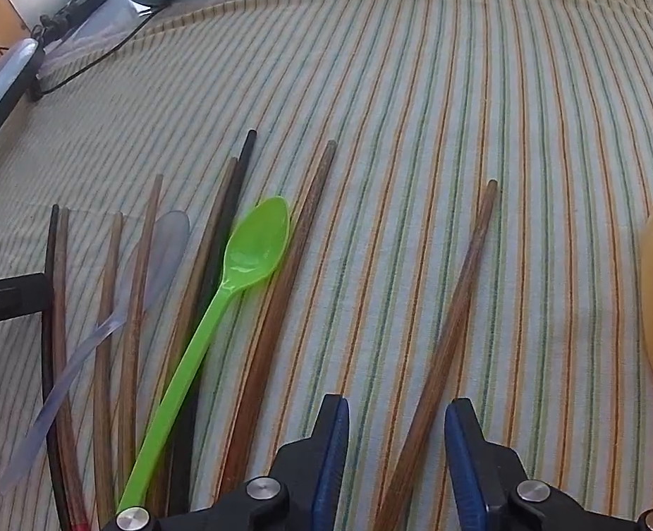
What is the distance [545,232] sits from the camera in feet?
0.49

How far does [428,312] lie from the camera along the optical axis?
0.15 meters

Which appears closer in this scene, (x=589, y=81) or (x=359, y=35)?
(x=589, y=81)

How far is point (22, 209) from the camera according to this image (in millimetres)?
243

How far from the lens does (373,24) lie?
0.801 feet

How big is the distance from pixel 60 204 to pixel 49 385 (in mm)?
116

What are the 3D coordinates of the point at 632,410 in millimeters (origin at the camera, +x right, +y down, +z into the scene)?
(99, 47, 111)

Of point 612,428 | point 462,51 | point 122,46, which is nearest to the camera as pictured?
point 612,428

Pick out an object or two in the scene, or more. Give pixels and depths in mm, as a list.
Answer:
- green spoon (240, 269): 166 mm
- lone chopstick (444, 340): 136 mm

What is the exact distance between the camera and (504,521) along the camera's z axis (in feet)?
0.22

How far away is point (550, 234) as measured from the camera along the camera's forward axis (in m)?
0.15

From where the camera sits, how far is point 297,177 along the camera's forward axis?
0.626 feet

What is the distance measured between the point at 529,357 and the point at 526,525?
0.07 metres

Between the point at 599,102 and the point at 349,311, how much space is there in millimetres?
163

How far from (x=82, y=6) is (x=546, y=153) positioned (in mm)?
573

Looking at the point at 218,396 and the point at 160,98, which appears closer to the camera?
the point at 218,396

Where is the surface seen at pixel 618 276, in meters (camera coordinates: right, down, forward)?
(0.107, 0.003, 0.134)

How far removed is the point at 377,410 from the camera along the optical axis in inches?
5.28
